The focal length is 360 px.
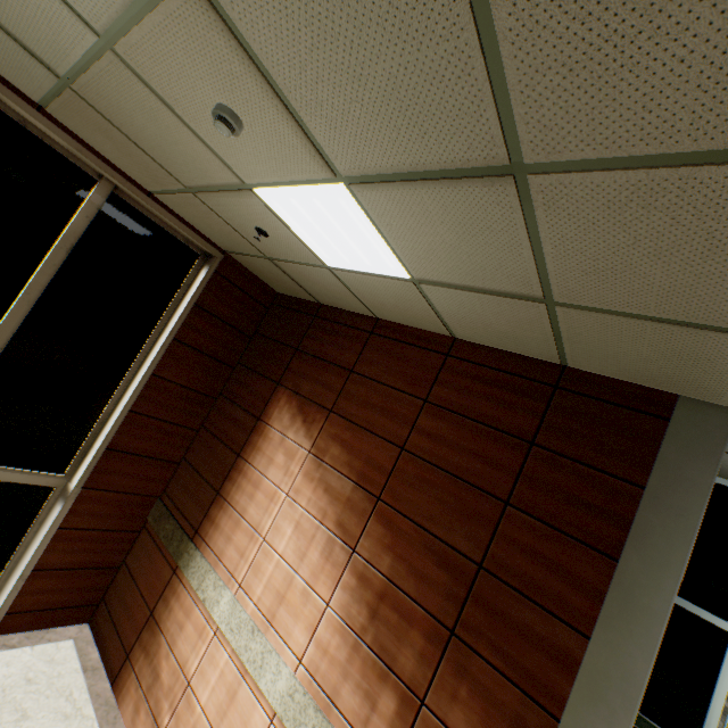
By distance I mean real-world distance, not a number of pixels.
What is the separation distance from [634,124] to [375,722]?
12.4 feet

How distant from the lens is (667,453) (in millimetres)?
2396

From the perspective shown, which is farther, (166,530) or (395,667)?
(166,530)

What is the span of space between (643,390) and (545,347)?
28.2 inches

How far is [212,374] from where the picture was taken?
5.05 m

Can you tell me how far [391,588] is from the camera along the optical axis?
297 cm

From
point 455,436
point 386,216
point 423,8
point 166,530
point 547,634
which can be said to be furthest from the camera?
point 166,530

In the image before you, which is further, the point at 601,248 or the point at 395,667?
the point at 395,667

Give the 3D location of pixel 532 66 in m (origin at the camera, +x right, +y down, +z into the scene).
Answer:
(0.50, -0.88, 1.08)

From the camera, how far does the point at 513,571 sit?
8.52 ft

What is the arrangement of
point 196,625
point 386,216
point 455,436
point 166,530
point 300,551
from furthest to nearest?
point 166,530 → point 196,625 → point 300,551 → point 455,436 → point 386,216

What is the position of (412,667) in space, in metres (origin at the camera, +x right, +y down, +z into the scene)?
(0.36, 2.23, 2.68)

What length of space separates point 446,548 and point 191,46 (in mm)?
3470

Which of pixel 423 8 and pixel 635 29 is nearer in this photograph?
pixel 635 29

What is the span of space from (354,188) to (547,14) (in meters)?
1.24

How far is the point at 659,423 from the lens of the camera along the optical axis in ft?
8.21

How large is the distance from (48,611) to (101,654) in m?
0.82

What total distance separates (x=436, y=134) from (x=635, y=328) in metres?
1.52

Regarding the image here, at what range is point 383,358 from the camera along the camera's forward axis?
395cm

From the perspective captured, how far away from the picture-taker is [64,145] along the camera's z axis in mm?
3424

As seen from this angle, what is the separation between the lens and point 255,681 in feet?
10.7

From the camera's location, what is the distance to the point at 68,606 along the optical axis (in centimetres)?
449

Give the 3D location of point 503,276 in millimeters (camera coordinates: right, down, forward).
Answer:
(835, -522, 2182)
